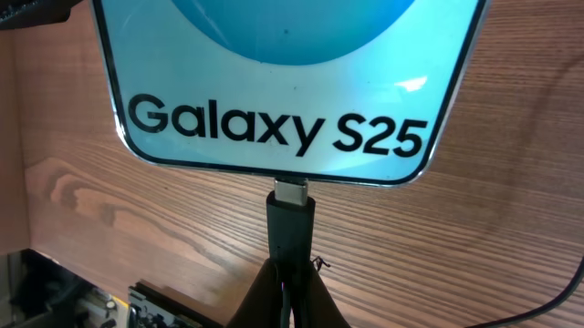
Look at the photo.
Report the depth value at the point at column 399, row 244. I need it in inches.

11.7 in.

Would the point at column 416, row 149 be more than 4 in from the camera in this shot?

No.

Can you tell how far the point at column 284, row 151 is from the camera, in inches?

2.4 in.

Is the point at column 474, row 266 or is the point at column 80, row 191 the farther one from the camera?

The point at column 80, row 191.

